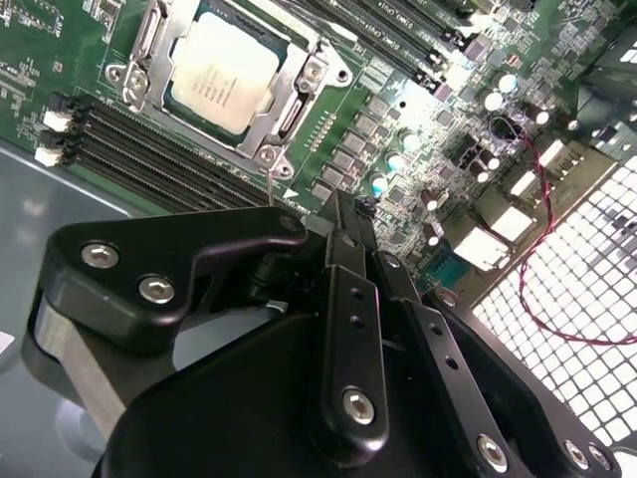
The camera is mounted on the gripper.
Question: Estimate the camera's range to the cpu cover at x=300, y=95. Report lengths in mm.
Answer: 189 mm.

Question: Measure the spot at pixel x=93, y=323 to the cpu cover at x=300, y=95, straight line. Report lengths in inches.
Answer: 5.9 in.

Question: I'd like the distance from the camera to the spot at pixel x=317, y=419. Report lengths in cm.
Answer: 6.1 cm.

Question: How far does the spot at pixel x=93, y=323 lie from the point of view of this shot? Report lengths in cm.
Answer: 6.7 cm.

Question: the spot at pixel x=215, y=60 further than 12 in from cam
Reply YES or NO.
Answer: NO.

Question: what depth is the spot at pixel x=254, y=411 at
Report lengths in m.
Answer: 0.063 m.

